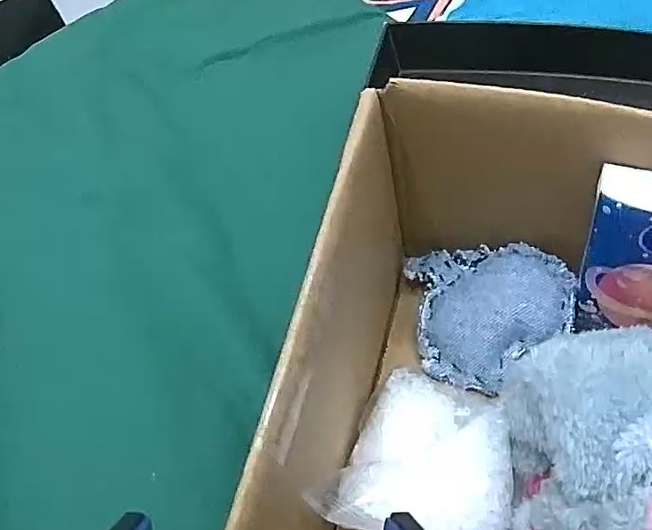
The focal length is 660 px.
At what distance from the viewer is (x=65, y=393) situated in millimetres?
293

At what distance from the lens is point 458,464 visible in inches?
7.29

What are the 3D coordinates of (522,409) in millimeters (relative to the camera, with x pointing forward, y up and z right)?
(179, -40, 57)

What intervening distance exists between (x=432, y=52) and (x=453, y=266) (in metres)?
0.16

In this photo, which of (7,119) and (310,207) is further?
(7,119)

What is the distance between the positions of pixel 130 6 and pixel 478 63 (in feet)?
0.96

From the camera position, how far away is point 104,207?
14.27 inches

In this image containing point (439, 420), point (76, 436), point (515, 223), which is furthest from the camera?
point (76, 436)

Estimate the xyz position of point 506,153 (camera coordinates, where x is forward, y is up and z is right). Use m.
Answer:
(0.215, 0.039, 0.061)

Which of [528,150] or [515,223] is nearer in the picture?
[528,150]

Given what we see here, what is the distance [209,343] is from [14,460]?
11.2 centimetres

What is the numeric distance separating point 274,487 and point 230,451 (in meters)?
0.11

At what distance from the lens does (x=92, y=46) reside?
18.36 inches

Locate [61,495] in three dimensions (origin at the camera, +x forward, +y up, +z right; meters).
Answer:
(0.262, -0.100, -0.118)

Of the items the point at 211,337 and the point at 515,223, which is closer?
the point at 515,223

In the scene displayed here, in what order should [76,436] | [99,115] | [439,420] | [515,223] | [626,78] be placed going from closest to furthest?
1. [439,420]
2. [515,223]
3. [76,436]
4. [626,78]
5. [99,115]

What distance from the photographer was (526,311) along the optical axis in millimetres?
225

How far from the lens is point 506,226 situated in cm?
24.0

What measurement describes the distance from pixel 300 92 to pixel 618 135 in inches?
8.73

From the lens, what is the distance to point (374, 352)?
9.12 inches

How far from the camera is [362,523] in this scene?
18.1 centimetres

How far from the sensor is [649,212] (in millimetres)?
187

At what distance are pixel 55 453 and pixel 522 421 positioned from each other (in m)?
0.21
